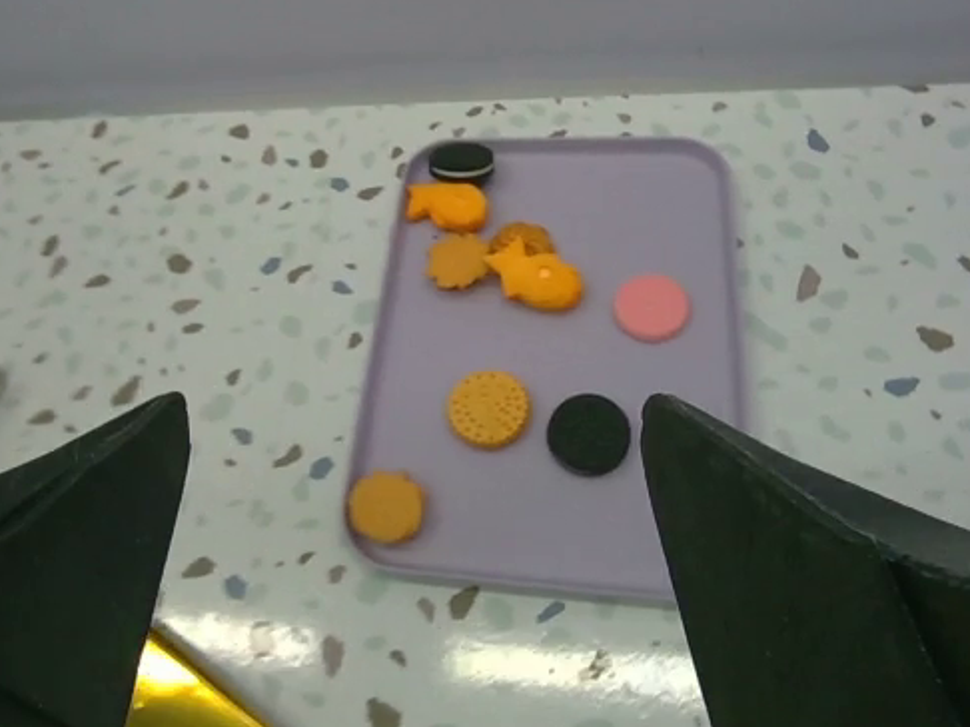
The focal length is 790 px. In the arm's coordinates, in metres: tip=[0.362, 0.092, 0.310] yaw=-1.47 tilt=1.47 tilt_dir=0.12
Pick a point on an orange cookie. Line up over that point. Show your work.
Orange cookie: at (487, 408)
Spot straight below the gripper: (522, 679)
Offset right in the picture ≈ -0.008 m
Offset up in the picture ≈ 0.143 m
Picture right, in the arm's axes = (cos(yaw), sin(yaw)) = (cos(-1.47), sin(-1.47)) = (0.101, -0.995)
Picture up, in the arm's axes = (-sin(yaw), cos(yaw)) = (0.995, 0.101)
Move = offset right × picture right + offset up × picture up = -0.008 × (0.101, -0.995) + 0.143 × (0.995, 0.101) = (0.141, 0.022) m
New position = tip + move = (0.362, 0.092) + (0.141, 0.022) = (0.503, 0.114) m
Distance to move = √(0.141² + 0.022²) = 0.143 m
Lined up already (within 0.02 m)? 0.143 ≥ 0.02, so no
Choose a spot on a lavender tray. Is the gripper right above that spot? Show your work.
Lavender tray: at (633, 206)
Spot straight below the gripper: (522, 679)
Offset right in the picture ≈ 0.096 m
Offset up in the picture ≈ 0.286 m
Picture right, in the arm's axes = (cos(yaw), sin(yaw)) = (cos(-1.47), sin(-1.47)) = (0.101, -0.995)
Picture up, in the arm's axes = (-sin(yaw), cos(yaw)) = (0.995, 0.101)
Move = offset right × picture right + offset up × picture up = 0.096 × (0.101, -0.995) + 0.286 × (0.995, 0.101) = (0.294, -0.067) m
New position = tip + move = (0.362, 0.092) + (0.294, -0.067) = (0.656, 0.025) m
Distance to move = √(0.294² + (-0.067)²) = 0.302 m
Lined up (within 0.02 m)? 0.302 ≥ 0.02, so no
